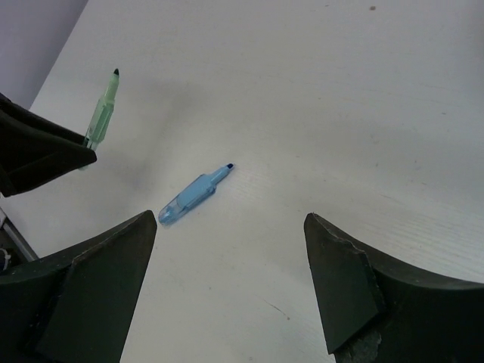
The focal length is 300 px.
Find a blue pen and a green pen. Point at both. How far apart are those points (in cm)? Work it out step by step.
Blue pen: at (202, 188), depth ≈ 34.2 cm
Green pen: at (100, 121), depth ≈ 31.0 cm
Gap in the image plane ≈ 12.6 cm
Depth gap = 34.2 − 31.0 = 3.2 cm
Distance = √(gap in the image plane² + depth gap²) = √(12.6² + 3.2²) = 13.0 cm
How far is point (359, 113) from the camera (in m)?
0.288
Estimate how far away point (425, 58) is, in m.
0.271
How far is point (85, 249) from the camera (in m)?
0.093
